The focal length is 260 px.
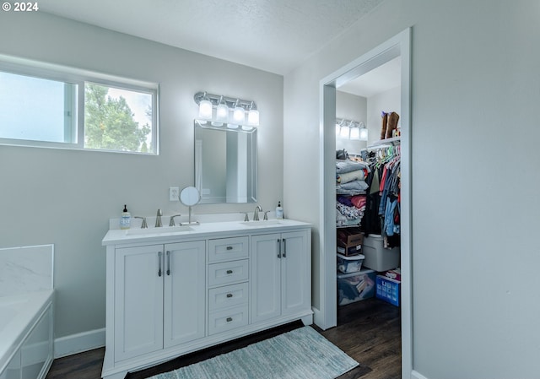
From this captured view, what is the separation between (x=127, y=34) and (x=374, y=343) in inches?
126

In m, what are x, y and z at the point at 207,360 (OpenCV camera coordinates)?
(-0.44, 1.20, 1.82)

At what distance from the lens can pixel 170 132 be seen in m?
2.31

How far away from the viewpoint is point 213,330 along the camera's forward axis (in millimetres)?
1927

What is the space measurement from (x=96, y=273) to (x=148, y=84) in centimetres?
163

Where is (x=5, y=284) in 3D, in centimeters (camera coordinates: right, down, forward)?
(-180, 65, 177)

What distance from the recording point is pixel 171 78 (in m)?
2.32

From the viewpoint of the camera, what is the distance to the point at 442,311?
1.43 meters

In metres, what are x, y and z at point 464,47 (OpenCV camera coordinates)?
(1.00, -0.73, 1.33)

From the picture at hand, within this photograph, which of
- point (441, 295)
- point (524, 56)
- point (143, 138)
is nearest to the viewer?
point (524, 56)

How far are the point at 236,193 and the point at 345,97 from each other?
2.07m

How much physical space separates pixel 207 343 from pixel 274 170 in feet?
5.55

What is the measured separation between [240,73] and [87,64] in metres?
1.29

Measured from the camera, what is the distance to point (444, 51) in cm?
141

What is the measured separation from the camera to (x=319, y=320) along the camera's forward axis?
2309 millimetres

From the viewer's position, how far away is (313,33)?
6.93ft

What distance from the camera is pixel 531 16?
1.11m

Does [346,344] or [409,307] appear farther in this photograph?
[346,344]

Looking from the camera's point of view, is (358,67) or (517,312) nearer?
(517,312)

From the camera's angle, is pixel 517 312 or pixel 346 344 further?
pixel 346 344

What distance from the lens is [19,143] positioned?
6.14 ft

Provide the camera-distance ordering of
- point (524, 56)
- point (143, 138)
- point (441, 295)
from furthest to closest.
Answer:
point (143, 138)
point (441, 295)
point (524, 56)

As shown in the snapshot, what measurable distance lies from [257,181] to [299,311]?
1291mm
